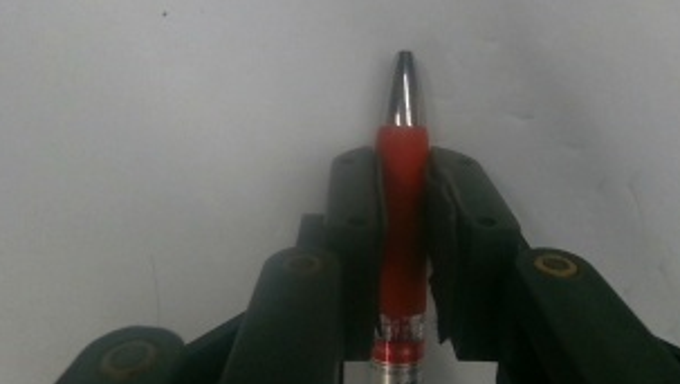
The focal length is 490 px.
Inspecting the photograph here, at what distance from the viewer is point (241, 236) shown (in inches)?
4.39

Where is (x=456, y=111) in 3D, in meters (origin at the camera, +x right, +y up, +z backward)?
(0.027, 0.018, -0.109)

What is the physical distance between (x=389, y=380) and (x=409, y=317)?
1.3 centimetres

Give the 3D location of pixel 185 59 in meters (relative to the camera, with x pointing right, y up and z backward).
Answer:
(-0.034, 0.030, -0.109)

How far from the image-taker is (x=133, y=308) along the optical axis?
4.45 inches

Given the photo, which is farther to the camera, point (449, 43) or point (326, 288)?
point (449, 43)

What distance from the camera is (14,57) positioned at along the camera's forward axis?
0.109m

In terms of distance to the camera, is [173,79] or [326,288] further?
[173,79]

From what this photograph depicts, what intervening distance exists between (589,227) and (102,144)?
0.112 m

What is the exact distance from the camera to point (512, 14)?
107mm

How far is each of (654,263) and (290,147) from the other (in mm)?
89

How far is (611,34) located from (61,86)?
12.5cm

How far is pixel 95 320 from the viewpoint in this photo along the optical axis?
0.113 m

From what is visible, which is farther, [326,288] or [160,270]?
[160,270]

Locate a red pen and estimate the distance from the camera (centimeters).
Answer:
[402,198], 9.2 centimeters

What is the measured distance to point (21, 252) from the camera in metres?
0.112

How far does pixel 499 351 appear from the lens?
7.7 cm

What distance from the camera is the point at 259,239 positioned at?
4.39 inches
